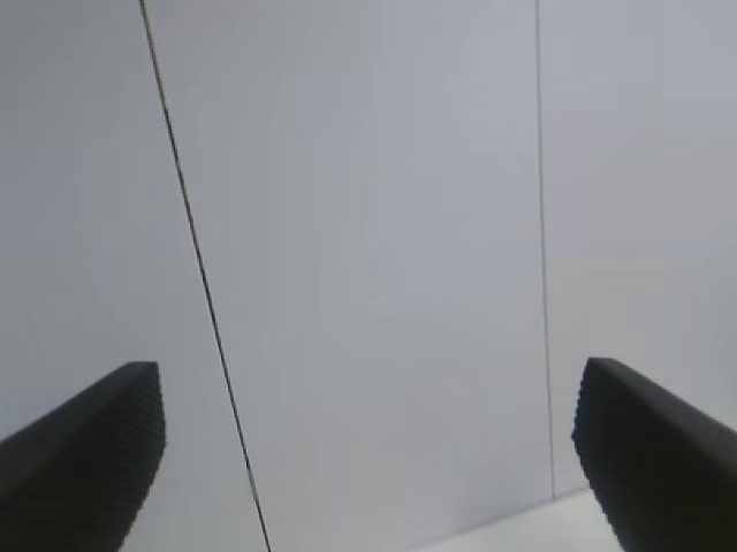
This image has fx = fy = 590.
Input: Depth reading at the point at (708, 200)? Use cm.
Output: 71 cm
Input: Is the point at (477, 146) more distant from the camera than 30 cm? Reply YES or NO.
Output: YES
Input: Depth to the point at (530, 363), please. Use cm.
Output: 69 cm
